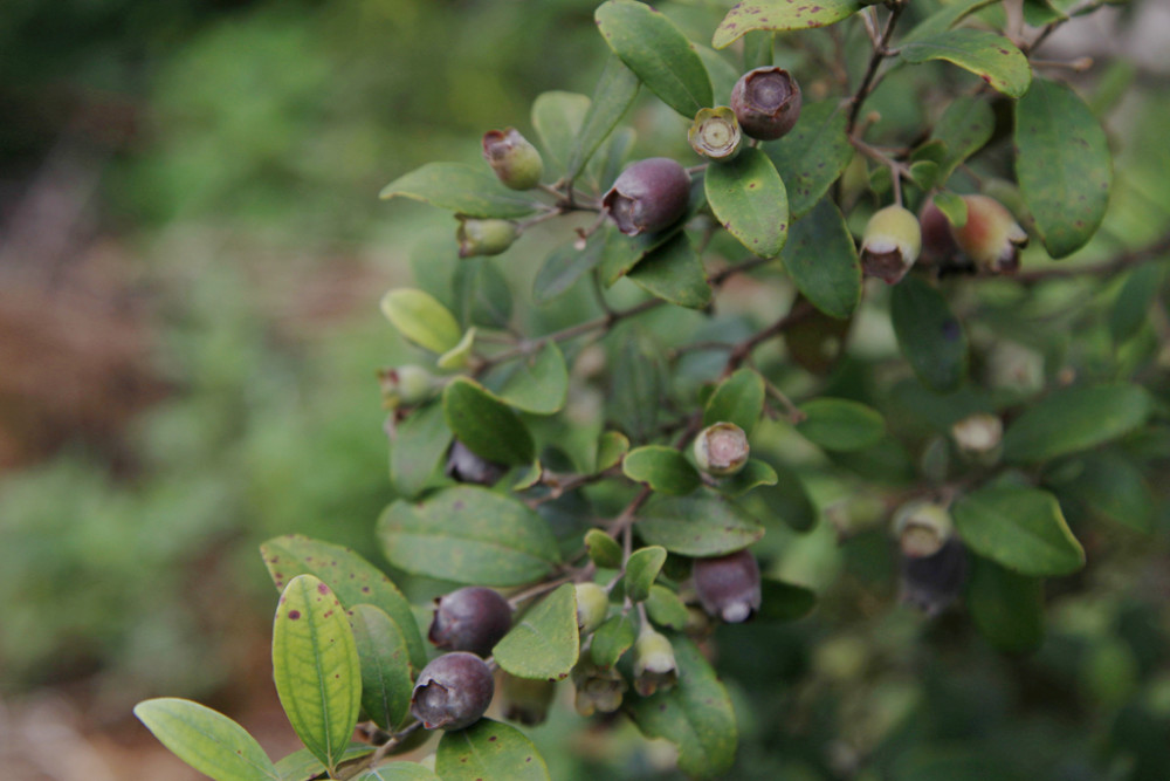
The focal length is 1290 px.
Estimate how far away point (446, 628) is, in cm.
17.4
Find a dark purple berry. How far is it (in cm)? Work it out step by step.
Location: (648, 196)
Edges: (611, 218), (686, 172)
Span in pixels = sqrt((686 - 611)^2 + (218 - 172)^2) = 88 px
Actual span: about 1.2 cm
Depth = focal length * actual span / span in pixels = 1290 * 1.2 / 88 = 17.6 cm
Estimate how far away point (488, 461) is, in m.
0.201
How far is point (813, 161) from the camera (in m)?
0.174
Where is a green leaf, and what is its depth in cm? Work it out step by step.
Location: (469, 538)
Edges: (378, 528), (556, 549)
Span in pixels = sqrt((556 - 378)^2 + (549 - 528)^2) = 179 px
Actual span: about 2.7 cm
Depth = focal length * actual span / span in pixels = 1290 * 2.7 / 179 = 19.5 cm
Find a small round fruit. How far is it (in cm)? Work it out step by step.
Location: (452, 692)
Edges: (415, 718), (487, 665)
Span in pixels = sqrt((487 - 415)^2 + (718 - 665)^2) = 89 px
Actual span: about 1.1 cm
Depth = focal length * actual span / span in pixels = 1290 * 1.1 / 89 = 15.9 cm
